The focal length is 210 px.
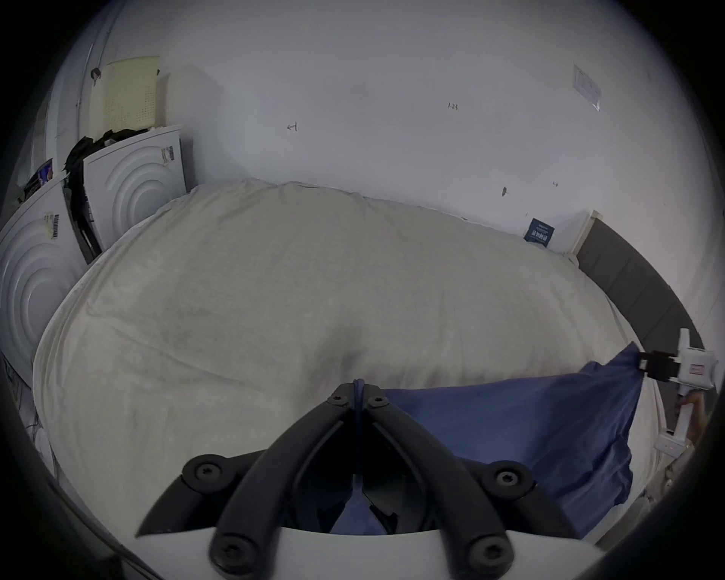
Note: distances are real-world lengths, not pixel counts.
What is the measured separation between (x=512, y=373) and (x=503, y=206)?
2.845 feet

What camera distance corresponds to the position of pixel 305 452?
5.4cm

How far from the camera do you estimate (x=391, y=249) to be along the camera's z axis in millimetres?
504

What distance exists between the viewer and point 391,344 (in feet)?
0.995

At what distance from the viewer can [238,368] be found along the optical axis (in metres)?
0.235

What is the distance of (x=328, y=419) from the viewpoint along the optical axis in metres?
0.074

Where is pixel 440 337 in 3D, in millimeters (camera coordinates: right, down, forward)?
(123, 73, 325)

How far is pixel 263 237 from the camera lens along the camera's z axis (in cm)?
46.3

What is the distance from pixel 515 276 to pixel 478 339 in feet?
1.094

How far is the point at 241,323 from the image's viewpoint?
11.22 inches

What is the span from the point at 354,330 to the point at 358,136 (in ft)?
2.678

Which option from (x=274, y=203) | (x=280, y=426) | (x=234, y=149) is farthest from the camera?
(x=234, y=149)

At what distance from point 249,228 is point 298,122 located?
606mm

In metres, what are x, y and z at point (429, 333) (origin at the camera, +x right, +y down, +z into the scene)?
(0.107, 0.068, 0.328)

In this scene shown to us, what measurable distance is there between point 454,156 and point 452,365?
2.780 ft

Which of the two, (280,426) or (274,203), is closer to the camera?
(280,426)

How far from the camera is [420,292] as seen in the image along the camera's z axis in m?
0.400

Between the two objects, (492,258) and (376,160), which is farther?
(376,160)

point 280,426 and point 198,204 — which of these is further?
point 198,204

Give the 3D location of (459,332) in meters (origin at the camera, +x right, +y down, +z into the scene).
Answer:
(0.163, 0.071, 0.337)

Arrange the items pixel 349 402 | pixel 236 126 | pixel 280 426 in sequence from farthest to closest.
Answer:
pixel 236 126, pixel 280 426, pixel 349 402

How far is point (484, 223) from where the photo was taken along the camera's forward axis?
90.2 cm

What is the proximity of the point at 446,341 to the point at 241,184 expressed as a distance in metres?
0.956
